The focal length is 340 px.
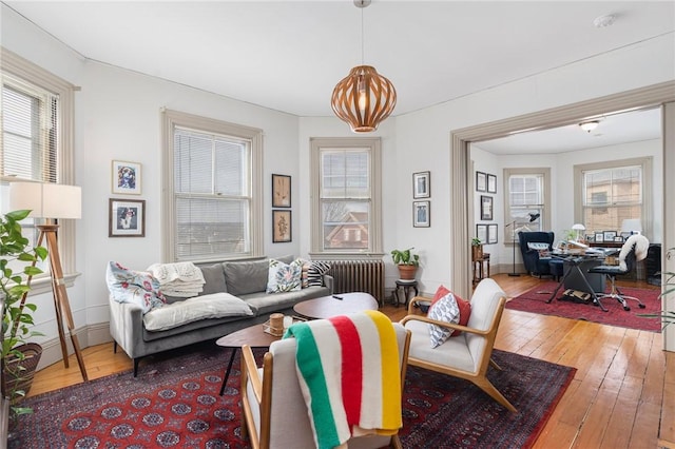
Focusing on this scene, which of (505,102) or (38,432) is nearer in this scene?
(38,432)

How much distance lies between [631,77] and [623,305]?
319 centimetres

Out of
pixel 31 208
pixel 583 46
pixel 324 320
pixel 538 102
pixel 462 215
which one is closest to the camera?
pixel 324 320

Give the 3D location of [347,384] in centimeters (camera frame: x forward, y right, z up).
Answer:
(141, 4, -65)

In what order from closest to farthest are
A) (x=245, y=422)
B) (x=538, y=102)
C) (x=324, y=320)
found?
(x=324, y=320) → (x=245, y=422) → (x=538, y=102)

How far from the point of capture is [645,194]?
6820mm

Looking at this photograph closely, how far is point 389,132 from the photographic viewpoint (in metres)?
5.37

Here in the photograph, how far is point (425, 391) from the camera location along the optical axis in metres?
2.57

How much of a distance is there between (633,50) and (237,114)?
4412 millimetres

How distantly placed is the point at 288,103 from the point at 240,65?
120 centimetres

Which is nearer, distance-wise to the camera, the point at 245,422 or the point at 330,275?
the point at 245,422

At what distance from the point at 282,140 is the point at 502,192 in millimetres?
5645

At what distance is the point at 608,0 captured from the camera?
2.63 meters

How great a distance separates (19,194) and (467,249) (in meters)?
4.73

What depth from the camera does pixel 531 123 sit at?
401 centimetres

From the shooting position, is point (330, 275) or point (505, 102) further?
point (330, 275)

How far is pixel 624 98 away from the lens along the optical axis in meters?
3.38

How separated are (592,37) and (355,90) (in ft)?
8.18

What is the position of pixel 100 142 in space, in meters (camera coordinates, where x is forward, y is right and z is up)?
(3.54, -2.45, 0.84)

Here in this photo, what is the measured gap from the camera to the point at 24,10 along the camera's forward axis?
2701 mm

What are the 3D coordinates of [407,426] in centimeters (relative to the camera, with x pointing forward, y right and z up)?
(213, 44, -125)

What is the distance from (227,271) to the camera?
4125mm

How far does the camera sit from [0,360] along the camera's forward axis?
2.08 metres
